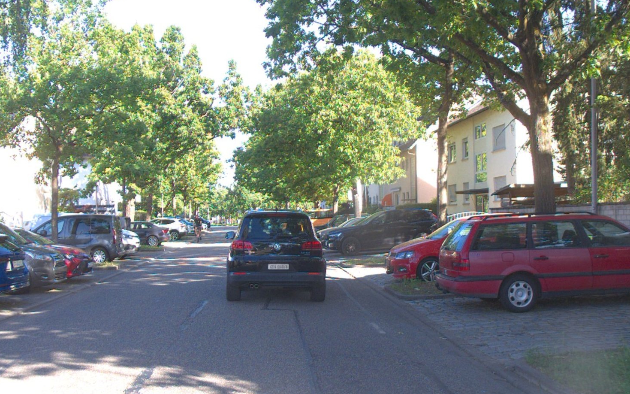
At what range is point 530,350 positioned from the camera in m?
7.68

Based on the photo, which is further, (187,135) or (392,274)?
(187,135)

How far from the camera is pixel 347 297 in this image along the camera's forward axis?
13964mm

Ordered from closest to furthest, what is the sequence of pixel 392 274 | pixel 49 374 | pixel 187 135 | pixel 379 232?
1. pixel 49 374
2. pixel 392 274
3. pixel 379 232
4. pixel 187 135

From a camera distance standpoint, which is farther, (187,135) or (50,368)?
(187,135)

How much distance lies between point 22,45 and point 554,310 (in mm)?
10687

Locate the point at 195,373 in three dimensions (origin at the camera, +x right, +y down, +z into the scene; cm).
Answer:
(-125, 175, 715)

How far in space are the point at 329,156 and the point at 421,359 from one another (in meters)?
31.1

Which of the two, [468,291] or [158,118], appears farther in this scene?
[158,118]

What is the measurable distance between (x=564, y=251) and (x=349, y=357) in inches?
189

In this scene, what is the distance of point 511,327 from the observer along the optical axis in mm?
9830

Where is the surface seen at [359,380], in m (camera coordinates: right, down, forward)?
(0.44, 1.73, 6.83)

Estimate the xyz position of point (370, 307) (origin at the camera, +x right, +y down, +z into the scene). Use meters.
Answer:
(1.00, 1.91, 12.51)

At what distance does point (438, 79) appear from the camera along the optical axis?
23818 millimetres

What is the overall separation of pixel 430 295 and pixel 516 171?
26.3m

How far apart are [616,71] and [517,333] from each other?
10.7 metres

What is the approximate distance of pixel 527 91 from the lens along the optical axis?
47.8 ft

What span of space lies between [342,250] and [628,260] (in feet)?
55.1

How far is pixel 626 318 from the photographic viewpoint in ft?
32.5

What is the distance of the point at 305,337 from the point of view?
9176mm

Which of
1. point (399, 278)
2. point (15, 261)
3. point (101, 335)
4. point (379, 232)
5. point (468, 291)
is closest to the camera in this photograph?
point (101, 335)

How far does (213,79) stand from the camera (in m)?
41.4

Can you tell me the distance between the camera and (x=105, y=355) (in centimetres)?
830
